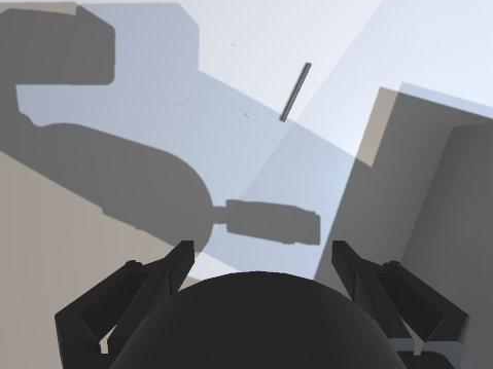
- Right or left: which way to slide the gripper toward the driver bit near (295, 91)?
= right
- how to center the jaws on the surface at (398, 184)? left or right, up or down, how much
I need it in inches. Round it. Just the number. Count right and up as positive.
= [3, 1]
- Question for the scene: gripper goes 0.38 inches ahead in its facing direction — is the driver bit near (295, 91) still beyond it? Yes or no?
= yes
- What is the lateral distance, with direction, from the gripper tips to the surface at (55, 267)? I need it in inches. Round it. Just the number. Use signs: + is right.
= -6
